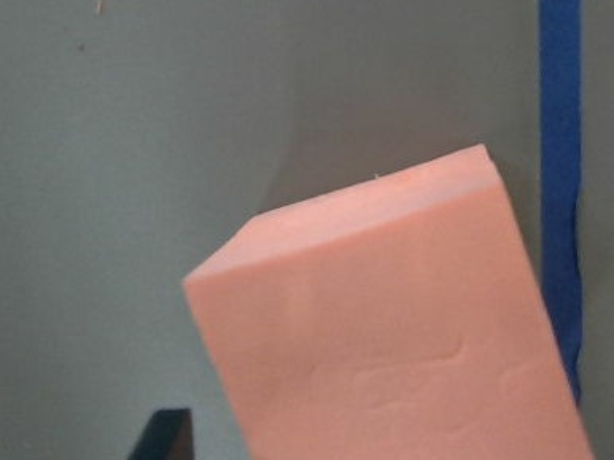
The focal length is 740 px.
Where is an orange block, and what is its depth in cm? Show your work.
Pixel: (377, 331)
Endpoints: (237, 416), (546, 317)
Size in pixels = √((546 - 237)² + (416 - 317)²) = 324 px
True size ≈ 6.0 cm
Depth = focal length · true size / size in pixels = 740 · 6.0 / 324 = 13.7 cm
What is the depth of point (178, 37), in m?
0.190
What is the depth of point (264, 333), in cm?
13.6
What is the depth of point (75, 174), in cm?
19.8
